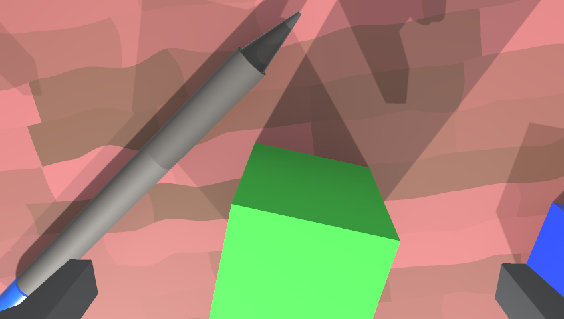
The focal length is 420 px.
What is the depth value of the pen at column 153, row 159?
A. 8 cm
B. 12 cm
B
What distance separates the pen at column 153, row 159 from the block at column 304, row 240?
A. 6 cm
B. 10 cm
A
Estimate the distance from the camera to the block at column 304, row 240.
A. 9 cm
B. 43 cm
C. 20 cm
A
